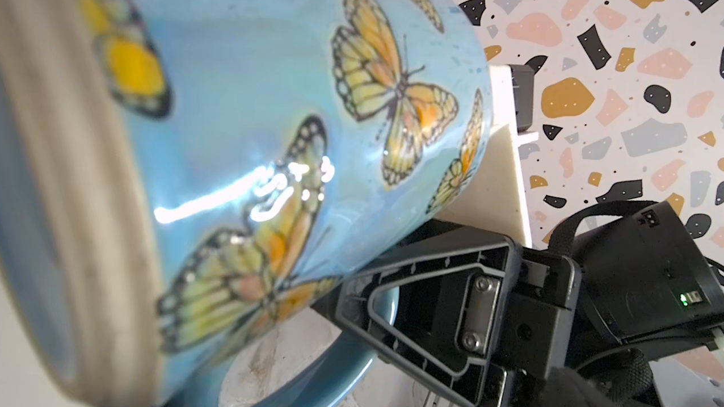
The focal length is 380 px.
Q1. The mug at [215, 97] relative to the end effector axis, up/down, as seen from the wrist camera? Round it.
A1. Offset is 3 inches up.

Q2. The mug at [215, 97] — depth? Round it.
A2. 2 inches from the camera.

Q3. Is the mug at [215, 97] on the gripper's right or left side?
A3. Confirmed: left.

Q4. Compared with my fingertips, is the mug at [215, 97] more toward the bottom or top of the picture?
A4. The mug at [215, 97] is closer to the top edge than the fingertips.

